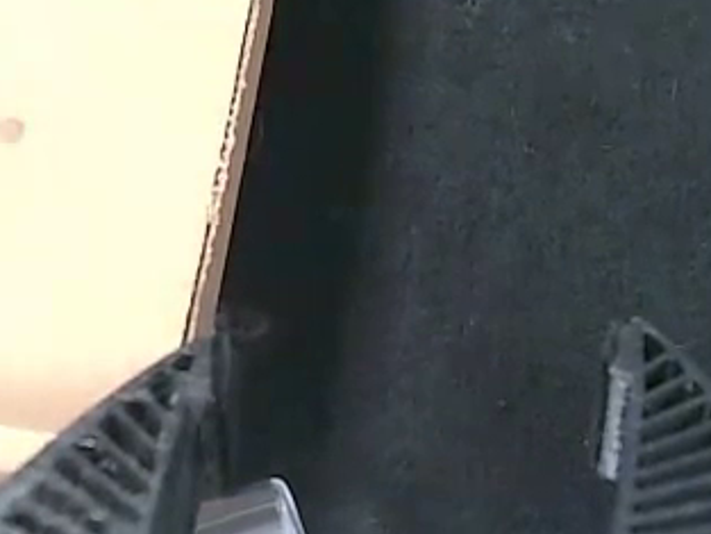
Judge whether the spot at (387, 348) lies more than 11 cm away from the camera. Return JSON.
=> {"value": true}
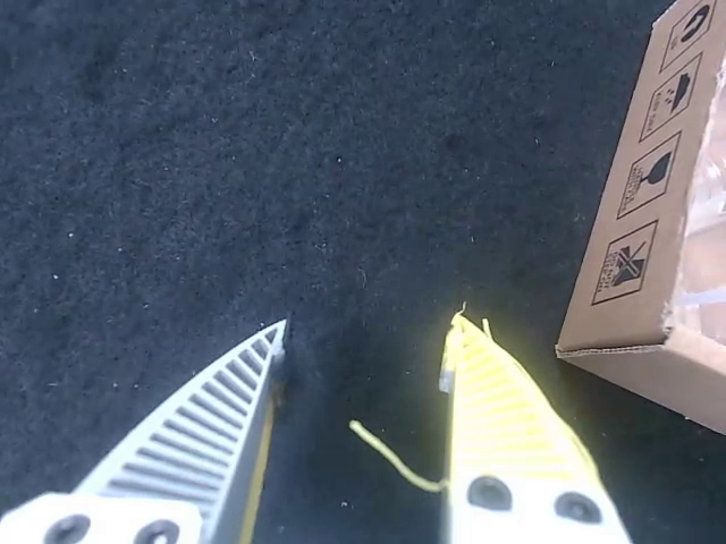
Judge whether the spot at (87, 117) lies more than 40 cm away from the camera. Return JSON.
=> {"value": false}
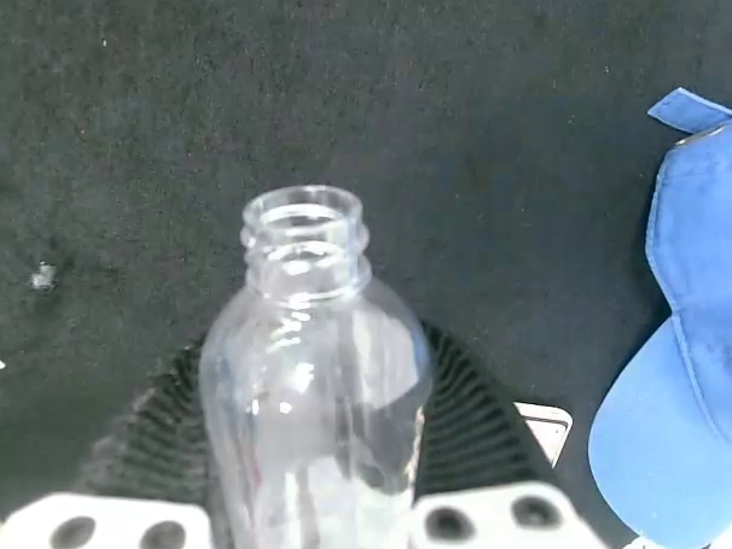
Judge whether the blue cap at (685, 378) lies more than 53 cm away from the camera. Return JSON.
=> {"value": false}
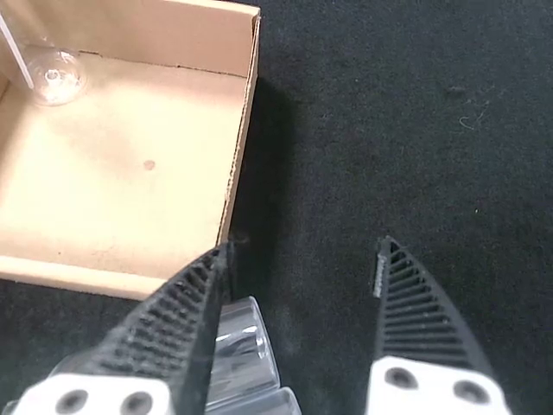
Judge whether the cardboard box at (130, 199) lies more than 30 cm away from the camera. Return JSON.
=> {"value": false}
